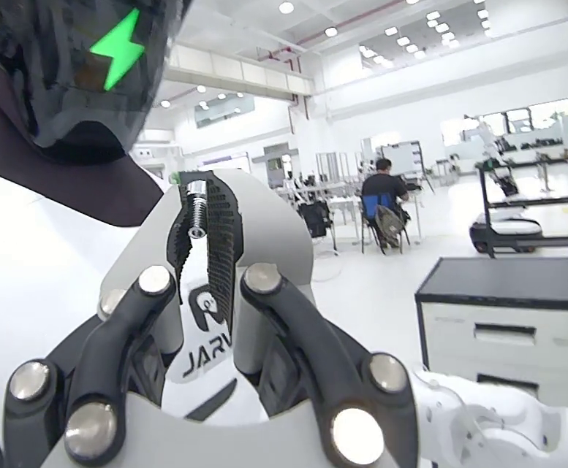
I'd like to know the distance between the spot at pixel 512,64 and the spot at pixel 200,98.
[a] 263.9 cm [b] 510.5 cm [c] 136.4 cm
b

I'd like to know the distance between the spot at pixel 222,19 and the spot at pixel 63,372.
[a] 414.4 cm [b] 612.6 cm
b

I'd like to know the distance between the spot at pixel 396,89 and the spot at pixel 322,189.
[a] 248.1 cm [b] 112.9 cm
a

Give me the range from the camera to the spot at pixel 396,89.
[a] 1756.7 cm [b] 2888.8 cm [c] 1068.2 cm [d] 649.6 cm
d

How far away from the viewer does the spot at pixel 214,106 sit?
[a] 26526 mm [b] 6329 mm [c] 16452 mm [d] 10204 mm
b

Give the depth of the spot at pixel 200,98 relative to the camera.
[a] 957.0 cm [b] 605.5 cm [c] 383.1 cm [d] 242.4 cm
b

